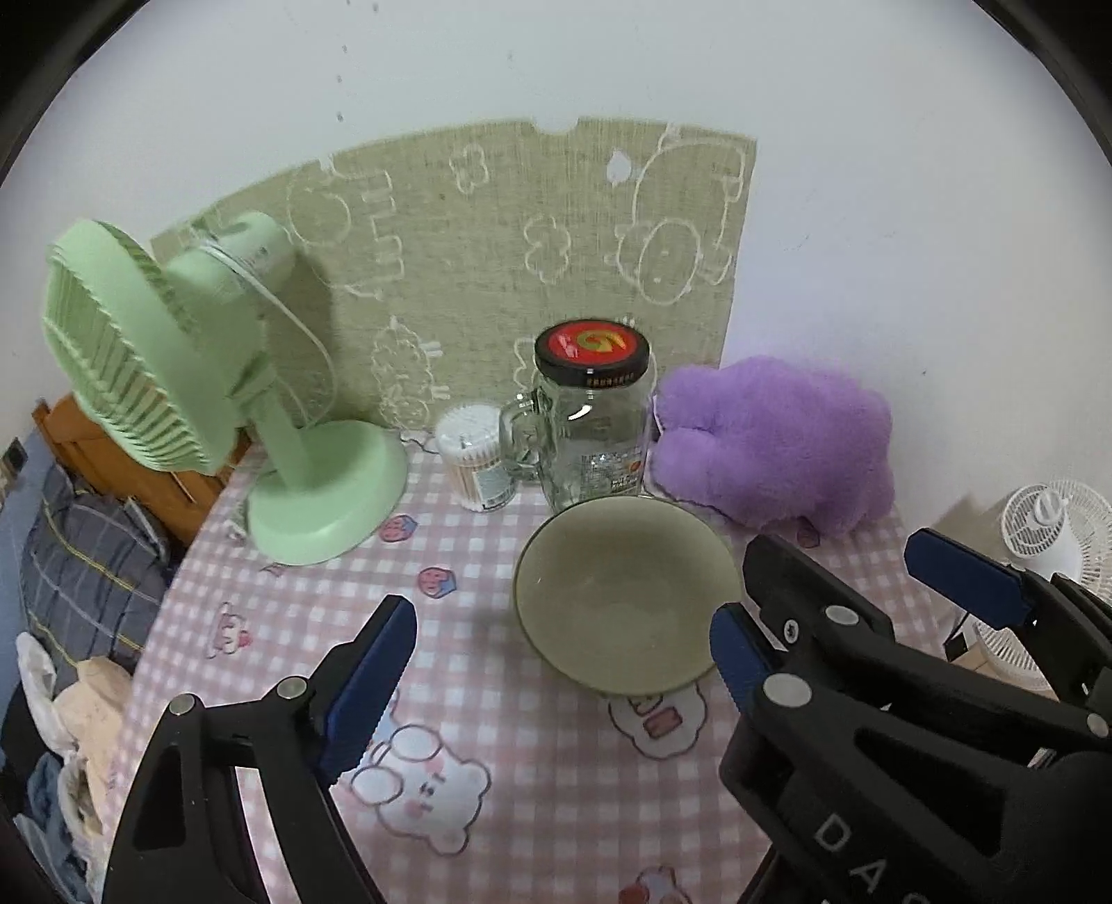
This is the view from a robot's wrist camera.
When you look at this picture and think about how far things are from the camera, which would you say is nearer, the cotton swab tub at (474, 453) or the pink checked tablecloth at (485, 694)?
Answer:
pink checked tablecloth
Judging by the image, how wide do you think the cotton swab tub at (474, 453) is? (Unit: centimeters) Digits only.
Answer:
4.4
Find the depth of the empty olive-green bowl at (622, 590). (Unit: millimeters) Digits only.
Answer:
263
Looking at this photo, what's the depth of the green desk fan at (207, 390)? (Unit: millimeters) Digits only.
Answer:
163
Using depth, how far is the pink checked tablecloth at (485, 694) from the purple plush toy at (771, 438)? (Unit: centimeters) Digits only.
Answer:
26.7
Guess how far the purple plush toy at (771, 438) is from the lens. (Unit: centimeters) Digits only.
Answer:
28.9
